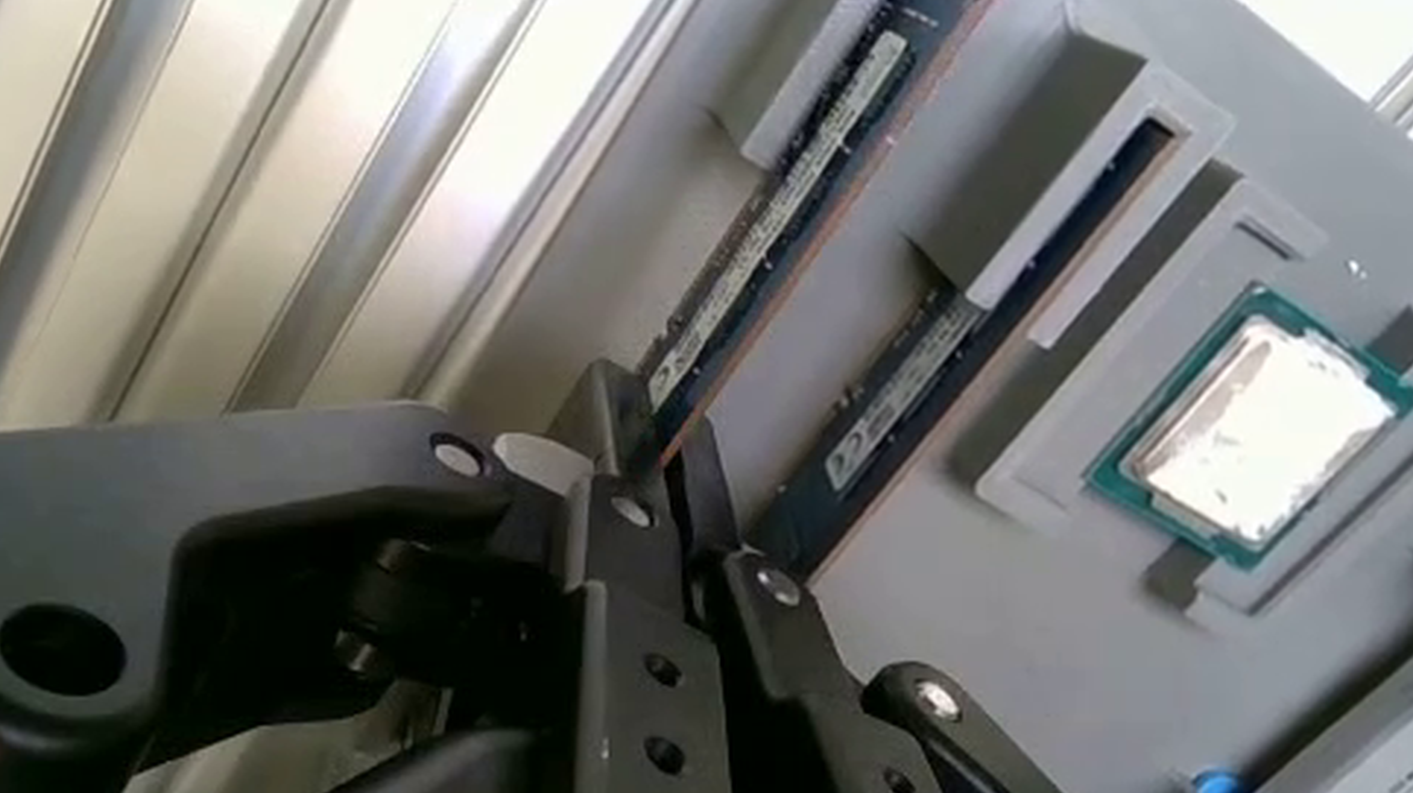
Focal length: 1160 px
20 mm wide hole, the processor chip at pixel 1274,405 pass or not
Reply YES or NO.
Answer: NO
Can you tell how far the processor chip at pixel 1274,405 is from the camera? Roughly is fine.
Answer: 172 mm
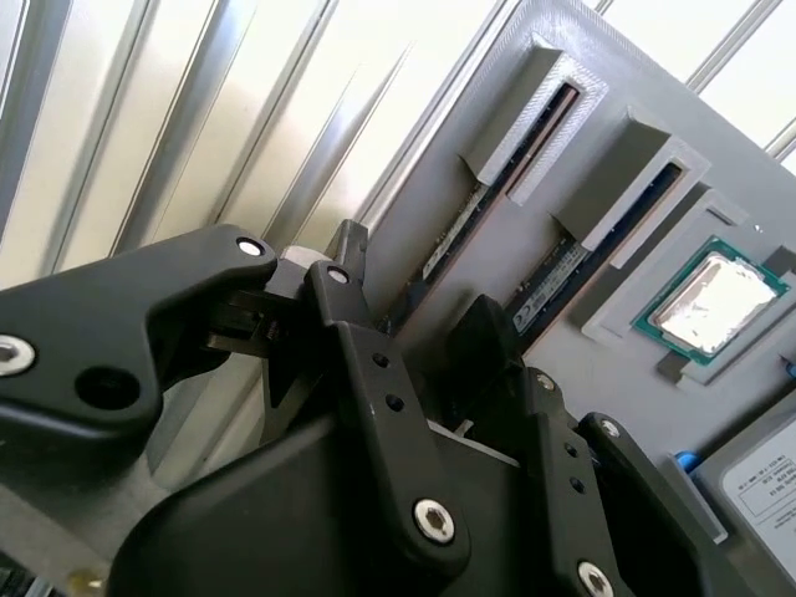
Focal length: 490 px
Can you tell how far the processor chip at pixel 719,291 is from the camera? Roughly is fine.
Answer: 156 mm
